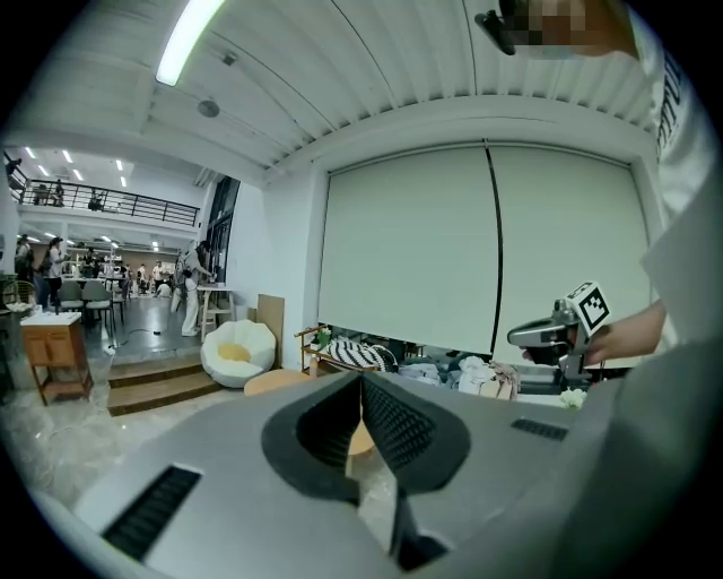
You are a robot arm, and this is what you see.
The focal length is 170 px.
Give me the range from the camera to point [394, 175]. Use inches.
60.7
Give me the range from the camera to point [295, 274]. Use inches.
74.0
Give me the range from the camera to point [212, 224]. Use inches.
175.5
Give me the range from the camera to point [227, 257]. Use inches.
119.0
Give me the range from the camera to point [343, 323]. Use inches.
71.2
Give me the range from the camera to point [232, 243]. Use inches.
115.3
